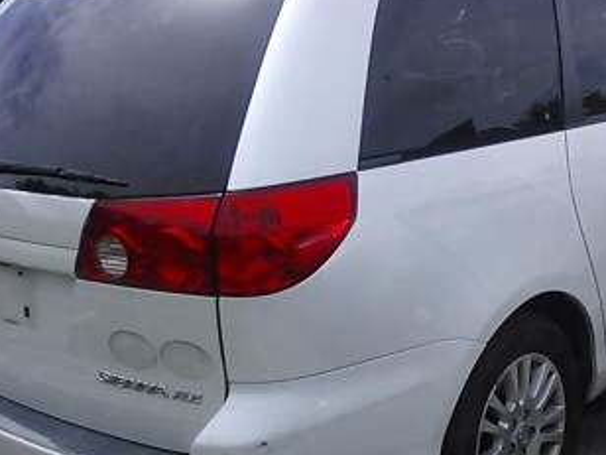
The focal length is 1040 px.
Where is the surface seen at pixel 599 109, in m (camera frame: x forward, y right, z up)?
(3.38, 0.98, 0.39)

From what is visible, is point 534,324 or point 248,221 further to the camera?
point 534,324

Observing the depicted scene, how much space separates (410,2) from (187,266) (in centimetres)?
99

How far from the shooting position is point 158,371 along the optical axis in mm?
2587

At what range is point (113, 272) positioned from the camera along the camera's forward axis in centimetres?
259

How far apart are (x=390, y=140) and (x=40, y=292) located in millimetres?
990

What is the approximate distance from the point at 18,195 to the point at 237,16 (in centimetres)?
73

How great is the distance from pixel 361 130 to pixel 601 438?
6.39 ft

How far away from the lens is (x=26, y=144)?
9.40ft

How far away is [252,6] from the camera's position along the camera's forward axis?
2652 mm

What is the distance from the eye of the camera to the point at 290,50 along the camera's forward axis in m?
2.56

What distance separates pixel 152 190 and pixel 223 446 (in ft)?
2.05

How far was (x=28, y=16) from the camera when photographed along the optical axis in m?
3.21

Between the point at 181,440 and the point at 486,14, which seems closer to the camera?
the point at 181,440

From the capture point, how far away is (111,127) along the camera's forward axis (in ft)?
8.87

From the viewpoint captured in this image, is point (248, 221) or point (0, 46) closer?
point (248, 221)

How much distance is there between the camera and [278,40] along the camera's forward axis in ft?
8.44

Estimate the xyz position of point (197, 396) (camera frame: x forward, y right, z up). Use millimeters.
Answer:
(2524, -249, -405)

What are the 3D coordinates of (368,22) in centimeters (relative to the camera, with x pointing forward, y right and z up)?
(273, 17, 53)

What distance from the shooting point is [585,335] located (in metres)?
3.34

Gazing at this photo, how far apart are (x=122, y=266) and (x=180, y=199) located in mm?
232
